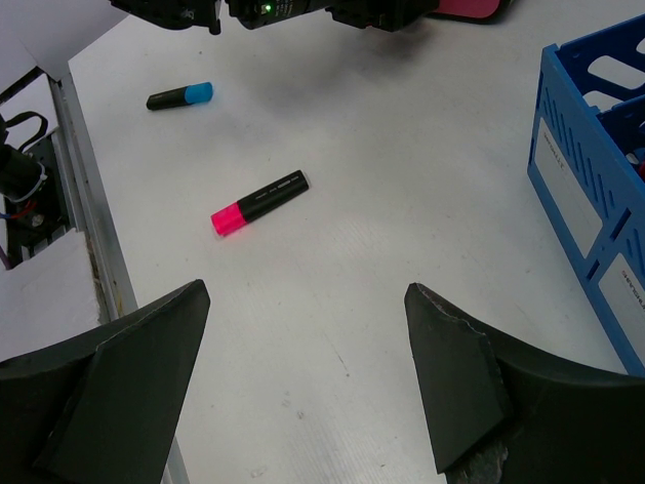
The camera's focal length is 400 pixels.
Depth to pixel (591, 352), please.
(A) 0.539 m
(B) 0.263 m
(B) 0.263 m
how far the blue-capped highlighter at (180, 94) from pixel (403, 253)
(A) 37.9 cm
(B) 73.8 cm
(A) 37.9 cm
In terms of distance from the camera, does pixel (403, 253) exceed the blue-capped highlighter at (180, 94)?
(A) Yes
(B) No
(B) No
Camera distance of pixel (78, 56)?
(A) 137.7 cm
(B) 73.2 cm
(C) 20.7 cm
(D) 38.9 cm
(B) 73.2 cm
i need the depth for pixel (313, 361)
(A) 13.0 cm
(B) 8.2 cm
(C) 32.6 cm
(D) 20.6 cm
(C) 32.6 cm
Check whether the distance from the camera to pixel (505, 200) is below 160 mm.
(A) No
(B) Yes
(A) No
